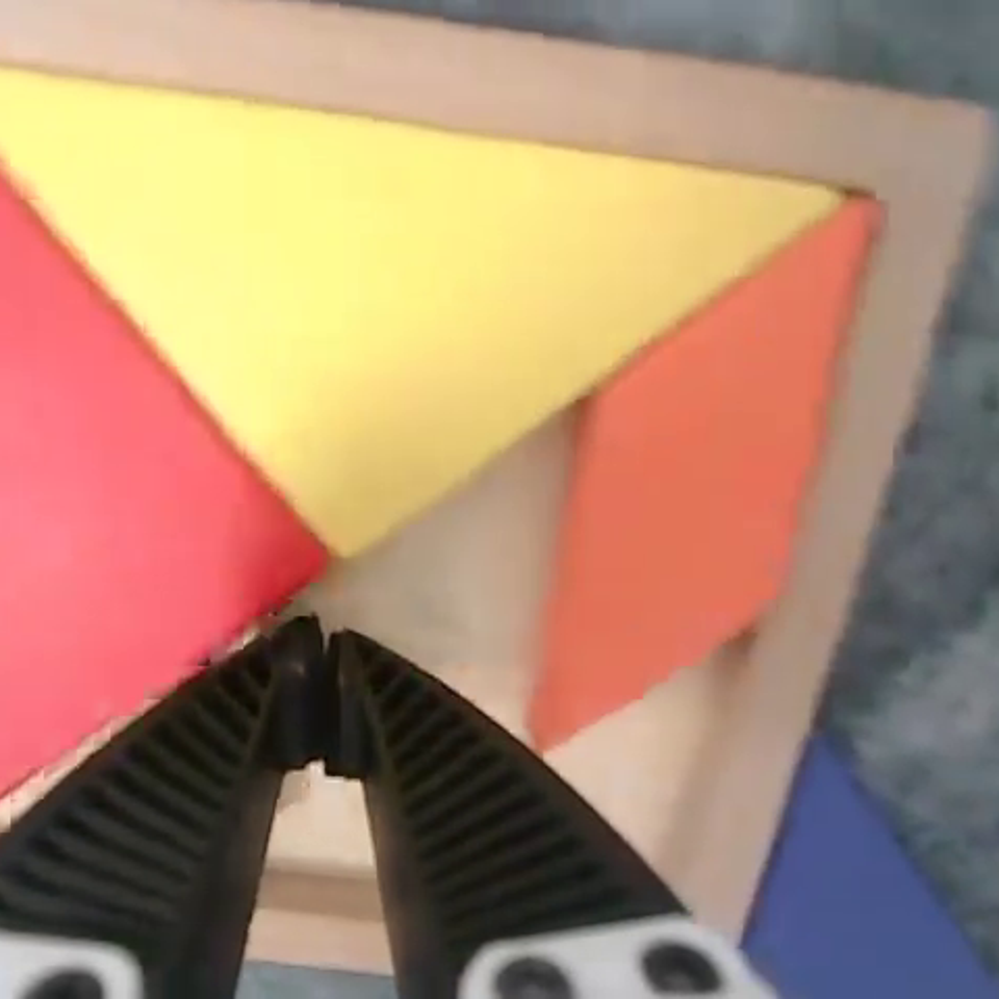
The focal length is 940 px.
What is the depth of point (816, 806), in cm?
12.4
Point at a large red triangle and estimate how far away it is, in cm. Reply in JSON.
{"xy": [55, 502], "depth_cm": 11.1}
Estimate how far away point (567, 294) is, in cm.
10.3
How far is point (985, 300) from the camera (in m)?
0.110
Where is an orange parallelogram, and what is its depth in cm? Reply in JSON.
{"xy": [689, 460], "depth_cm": 11.0}
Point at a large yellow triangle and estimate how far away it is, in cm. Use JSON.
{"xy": [359, 273], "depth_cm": 10.3}
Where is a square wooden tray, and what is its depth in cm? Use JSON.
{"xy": [398, 50], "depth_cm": 9.6}
